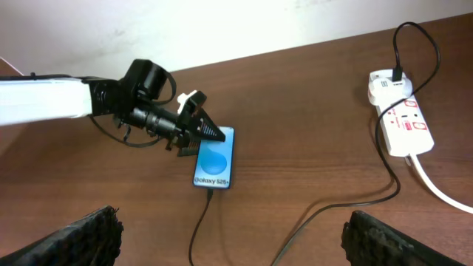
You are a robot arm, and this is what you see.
So is the phone left of the fingers, or right of them? Return JSON. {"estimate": "left"}
What's the approach-axis offset to the phone from the fingertips? (in mm) Roughly is fine. Return JSON. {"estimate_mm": 334}
